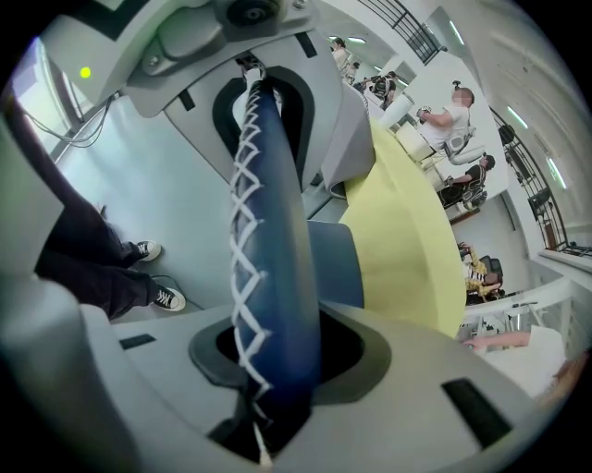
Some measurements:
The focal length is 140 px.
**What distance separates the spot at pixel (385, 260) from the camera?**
34.6 centimeters

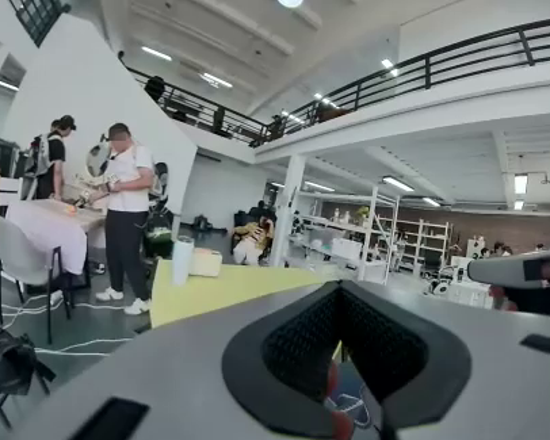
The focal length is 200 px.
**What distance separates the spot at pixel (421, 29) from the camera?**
180.3 centimeters

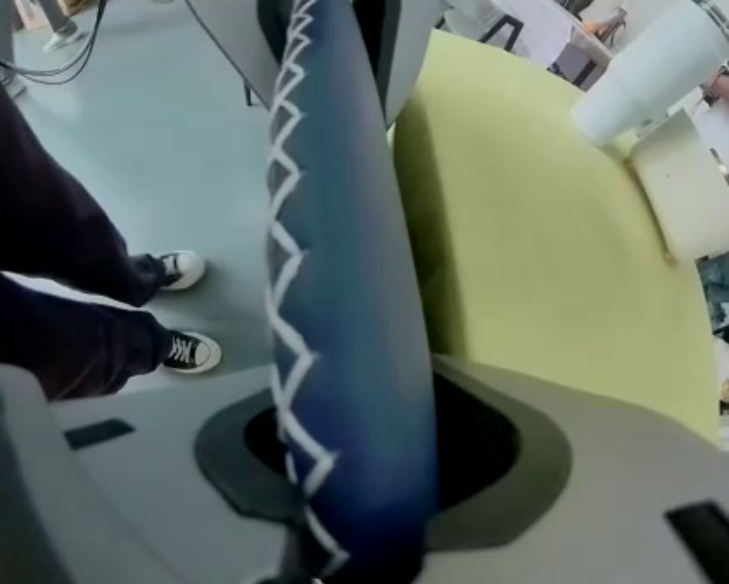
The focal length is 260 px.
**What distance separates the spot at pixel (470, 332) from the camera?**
15.3 centimeters

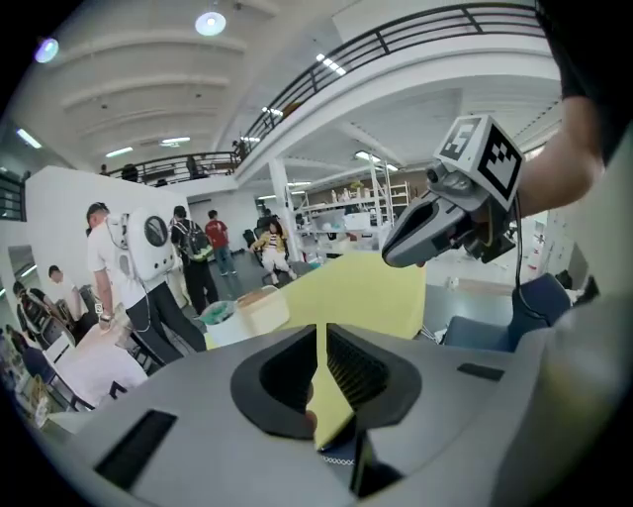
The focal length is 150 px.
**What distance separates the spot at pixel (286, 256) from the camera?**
265.2 centimeters

